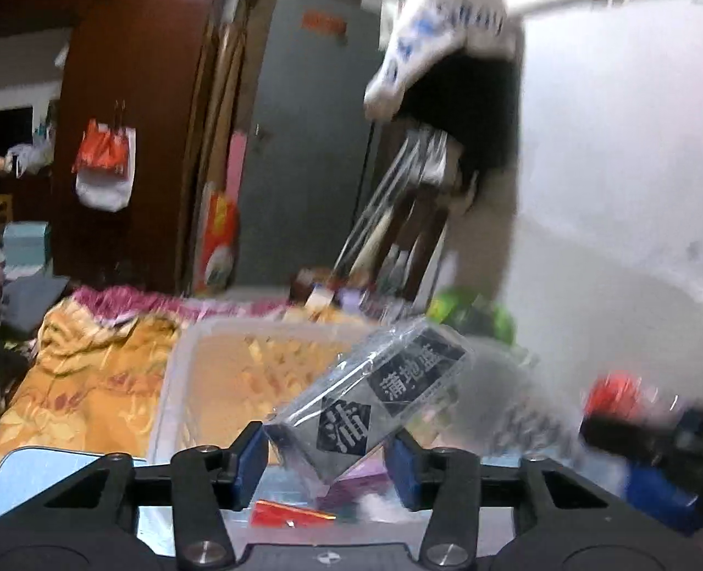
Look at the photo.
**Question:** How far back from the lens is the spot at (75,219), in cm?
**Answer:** Close to 189.5 centimeters.

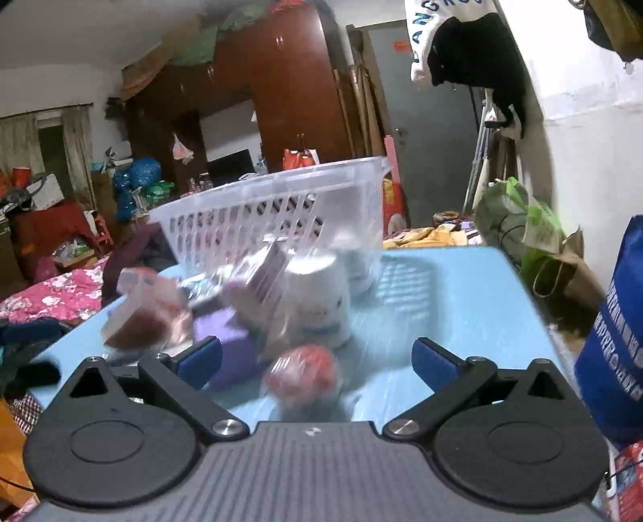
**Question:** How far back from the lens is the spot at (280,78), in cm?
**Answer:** Close to 219.3 centimeters.

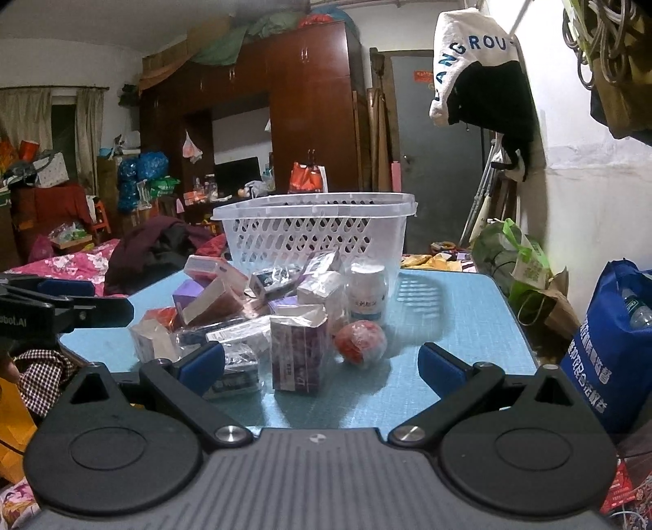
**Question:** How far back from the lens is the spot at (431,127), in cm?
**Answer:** Close to 237.2 centimeters.

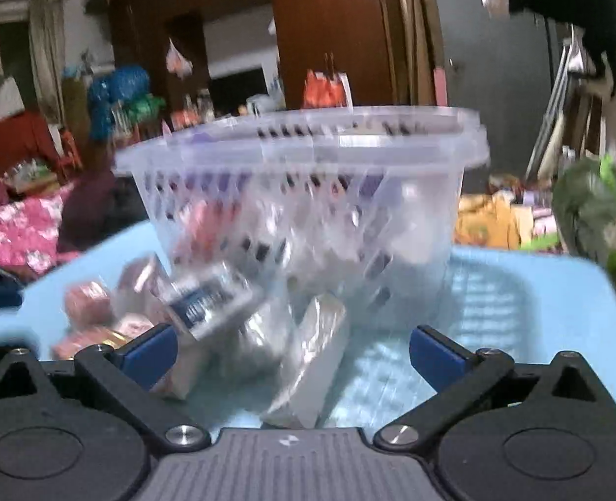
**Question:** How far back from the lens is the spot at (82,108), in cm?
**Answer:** Close to 286.9 centimeters.

